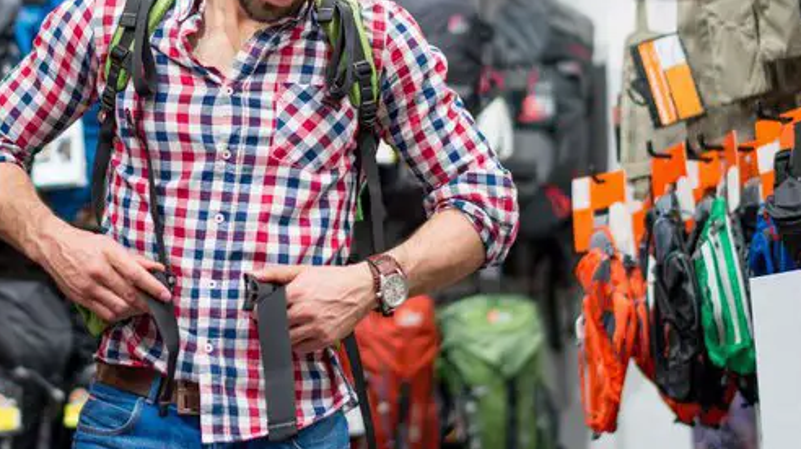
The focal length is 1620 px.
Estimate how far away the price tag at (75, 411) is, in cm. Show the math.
Endpoints: (81, 387), (66, 428)
Real size ≈ 13.5 cm
Apparent size = sqrt((81 - 66)^2 + (428 - 387)^2) = 44 px
Distance = focal length * real size / apparent size = 1620 * 13.5 / 44 = 497.0 cm
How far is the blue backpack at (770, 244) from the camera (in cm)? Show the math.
Endpoints: (758, 210), (787, 271)
Real size ≈ 14.5 cm
Apparent size = sqrt((787 - 758)^2 + (271 - 210)^2) = 68 px
Distance = focal length * real size / apparent size = 1620 * 14.5 / 68 = 345.4 cm
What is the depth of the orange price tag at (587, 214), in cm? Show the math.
Endpoints: (585, 175), (585, 251)
Real size ≈ 21.4 cm
Apparent size = 251 - 175 = 76 px
Distance = focal length * real size / apparent size = 1620 * 21.4 / 76 = 456.2 cm
